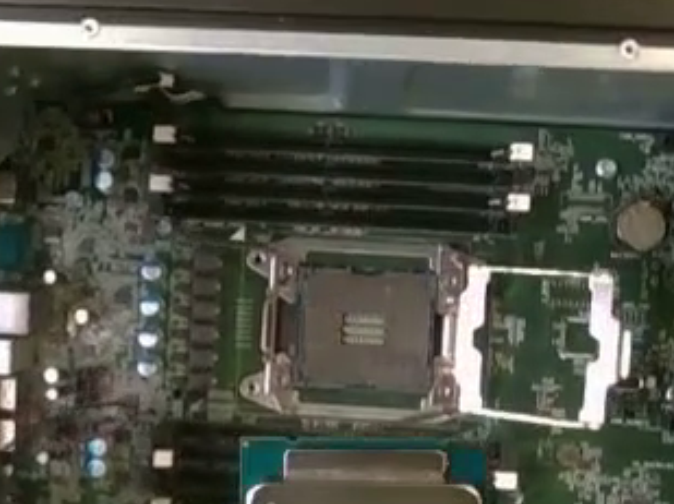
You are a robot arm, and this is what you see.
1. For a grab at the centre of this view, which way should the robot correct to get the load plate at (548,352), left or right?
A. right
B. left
A.
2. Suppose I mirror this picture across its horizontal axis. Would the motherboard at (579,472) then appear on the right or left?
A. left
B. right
B.
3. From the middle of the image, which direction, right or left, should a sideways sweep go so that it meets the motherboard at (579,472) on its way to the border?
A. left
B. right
B.
